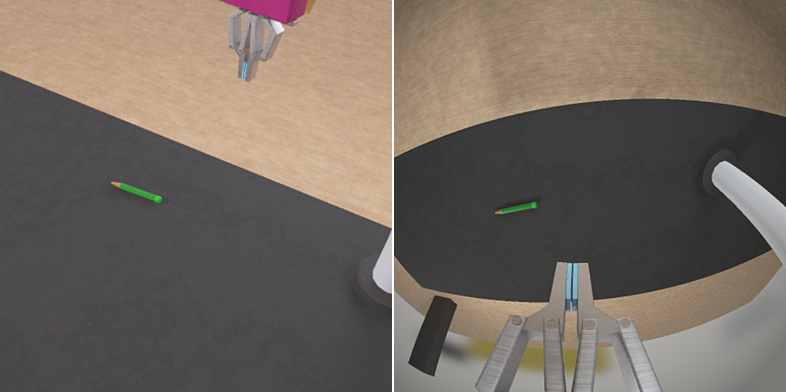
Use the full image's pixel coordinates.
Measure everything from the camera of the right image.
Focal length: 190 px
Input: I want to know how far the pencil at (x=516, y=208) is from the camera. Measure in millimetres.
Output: around 303 millimetres
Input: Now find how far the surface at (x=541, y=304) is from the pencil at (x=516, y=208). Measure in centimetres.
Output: around 213.6 centimetres
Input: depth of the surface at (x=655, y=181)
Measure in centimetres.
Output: around 30.6 centimetres
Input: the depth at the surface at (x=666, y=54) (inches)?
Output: around 30.1 inches
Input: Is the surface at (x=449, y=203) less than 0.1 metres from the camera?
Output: no
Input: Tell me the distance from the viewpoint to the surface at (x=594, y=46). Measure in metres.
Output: around 0.740 metres
